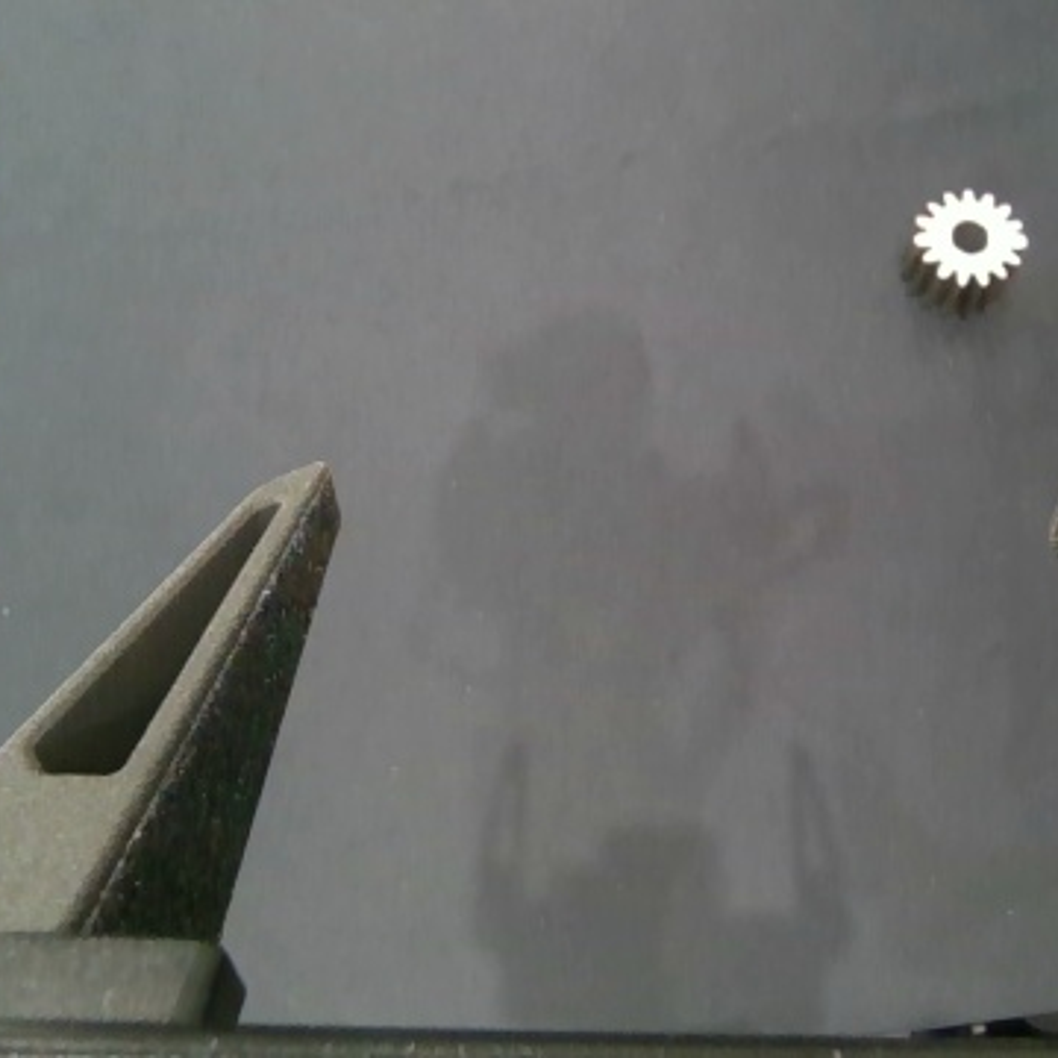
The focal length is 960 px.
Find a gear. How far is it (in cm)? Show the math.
Location: (965, 245)
Edge pixels: (934, 300), (994, 199)
Span in the image = √((994 − 934)² + (300 − 199)²) = 117 px
Real span ≈ 4.4 cm
Depth = focal length × real span ÷ span in the image = 960 × 4.4 ÷ 117 = 36.1 cm
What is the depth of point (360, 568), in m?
0.369
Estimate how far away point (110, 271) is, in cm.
40.3
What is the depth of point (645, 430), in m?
0.380
